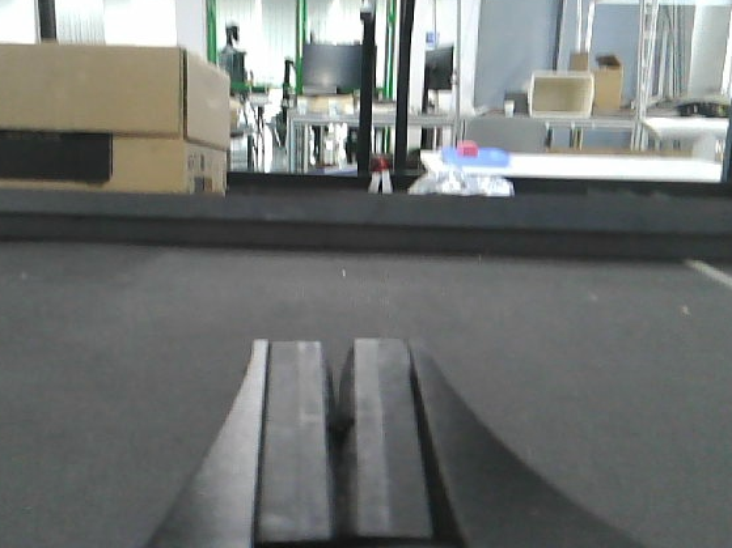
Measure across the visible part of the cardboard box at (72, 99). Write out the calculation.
Real size ≈ 12.5 cm
Endpoints: (70, 131), (76, 45)
Size in pixels = √((76 - 70)² + (131 - 45)²) = 86 px
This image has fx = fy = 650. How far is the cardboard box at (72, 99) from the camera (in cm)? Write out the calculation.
Depth = focal length × real size / size in pixels = 650 × 12.5 / 86 = 94.5 cm
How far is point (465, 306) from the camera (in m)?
0.708
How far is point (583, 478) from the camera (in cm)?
41.0
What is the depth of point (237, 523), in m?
0.075
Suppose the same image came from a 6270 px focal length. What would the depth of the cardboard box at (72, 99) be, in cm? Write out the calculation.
Depth = focal length × real size / size in pixels = 6270 × 12.5 / 86 = 911.3 cm
